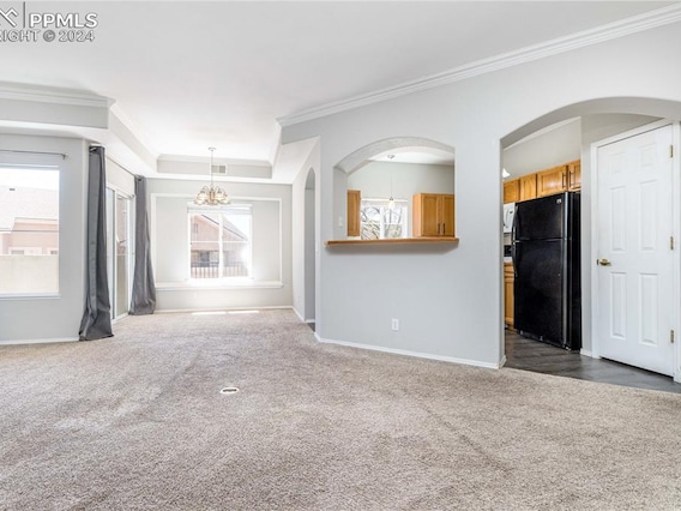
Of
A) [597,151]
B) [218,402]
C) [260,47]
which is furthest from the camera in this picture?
[597,151]

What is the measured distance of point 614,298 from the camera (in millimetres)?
3684

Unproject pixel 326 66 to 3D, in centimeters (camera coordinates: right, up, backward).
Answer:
(-13, 179, -346)

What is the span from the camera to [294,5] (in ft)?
8.54

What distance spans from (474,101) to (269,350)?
3.30 m

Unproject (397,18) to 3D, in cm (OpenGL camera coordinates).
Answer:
(43, 179, -278)

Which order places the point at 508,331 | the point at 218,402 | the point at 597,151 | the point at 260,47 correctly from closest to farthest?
the point at 218,402, the point at 260,47, the point at 597,151, the point at 508,331

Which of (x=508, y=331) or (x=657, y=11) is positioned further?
(x=508, y=331)

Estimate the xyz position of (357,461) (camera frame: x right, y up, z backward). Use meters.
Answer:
(0.09, -1.03, -1.84)

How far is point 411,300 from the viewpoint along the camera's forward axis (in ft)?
12.6

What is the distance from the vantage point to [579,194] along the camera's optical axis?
13.8ft

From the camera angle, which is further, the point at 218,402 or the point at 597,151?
the point at 597,151

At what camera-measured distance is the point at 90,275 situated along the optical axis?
4.58 meters

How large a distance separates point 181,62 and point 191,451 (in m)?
3.24

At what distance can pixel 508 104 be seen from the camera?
3326 mm

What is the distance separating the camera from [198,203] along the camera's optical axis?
6086mm

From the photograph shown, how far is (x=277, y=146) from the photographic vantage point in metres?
5.38

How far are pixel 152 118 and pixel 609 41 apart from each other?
16.2 ft

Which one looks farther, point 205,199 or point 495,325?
point 205,199

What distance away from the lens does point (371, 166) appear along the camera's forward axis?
7.07 metres

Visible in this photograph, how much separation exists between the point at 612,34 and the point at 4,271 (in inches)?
264

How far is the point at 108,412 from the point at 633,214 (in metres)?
4.66

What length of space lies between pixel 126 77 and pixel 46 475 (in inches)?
138
